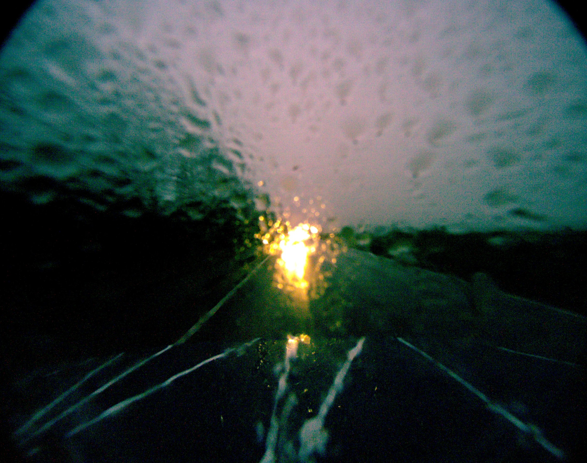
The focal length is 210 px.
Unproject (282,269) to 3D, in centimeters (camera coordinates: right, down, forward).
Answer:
(-54, 158, 924)

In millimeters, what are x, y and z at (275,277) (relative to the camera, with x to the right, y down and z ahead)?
(-723, 1645, 7769)

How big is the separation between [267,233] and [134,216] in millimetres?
44029

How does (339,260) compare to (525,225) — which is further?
(339,260)

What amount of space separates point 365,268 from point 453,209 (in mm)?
7187

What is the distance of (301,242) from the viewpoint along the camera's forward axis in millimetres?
29917

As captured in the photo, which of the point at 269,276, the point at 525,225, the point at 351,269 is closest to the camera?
the point at 525,225

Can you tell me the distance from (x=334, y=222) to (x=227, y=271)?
8.89m

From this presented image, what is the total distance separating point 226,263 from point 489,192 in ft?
42.2

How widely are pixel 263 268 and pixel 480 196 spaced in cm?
837

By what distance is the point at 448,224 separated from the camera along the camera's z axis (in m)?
2.19

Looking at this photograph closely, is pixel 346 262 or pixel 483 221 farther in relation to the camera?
pixel 346 262

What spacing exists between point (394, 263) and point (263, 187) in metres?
35.4

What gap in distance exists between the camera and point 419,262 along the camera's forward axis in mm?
11294

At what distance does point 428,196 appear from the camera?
2.05 metres

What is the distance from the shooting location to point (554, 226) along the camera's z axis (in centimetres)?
160

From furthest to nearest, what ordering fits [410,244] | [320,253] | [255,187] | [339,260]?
[255,187] > [410,244] > [320,253] > [339,260]

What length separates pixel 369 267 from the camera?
370 inches

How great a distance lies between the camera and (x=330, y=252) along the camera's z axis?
15.3m

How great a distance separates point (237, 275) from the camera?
28.6 feet

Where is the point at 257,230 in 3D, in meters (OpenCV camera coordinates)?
(-8.86, -0.73, 49.24)

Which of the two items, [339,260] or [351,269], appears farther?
[339,260]

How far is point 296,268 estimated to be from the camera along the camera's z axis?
934 centimetres
